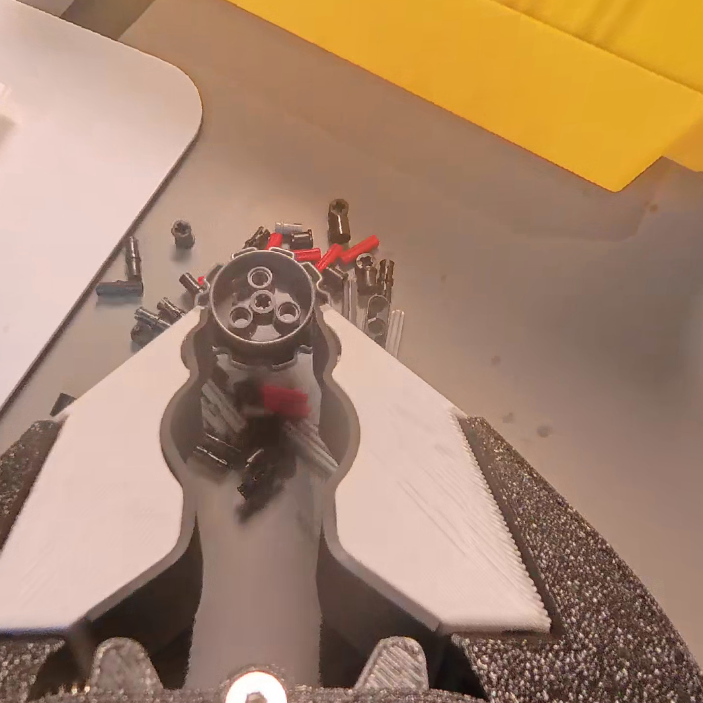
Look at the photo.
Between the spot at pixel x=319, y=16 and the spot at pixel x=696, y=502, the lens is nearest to the spot at pixel x=696, y=502.
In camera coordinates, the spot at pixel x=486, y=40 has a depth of 192 millimeters.
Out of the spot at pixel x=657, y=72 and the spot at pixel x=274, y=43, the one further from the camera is the spot at pixel x=274, y=43.
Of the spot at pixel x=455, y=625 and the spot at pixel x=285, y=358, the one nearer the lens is the spot at pixel x=455, y=625.
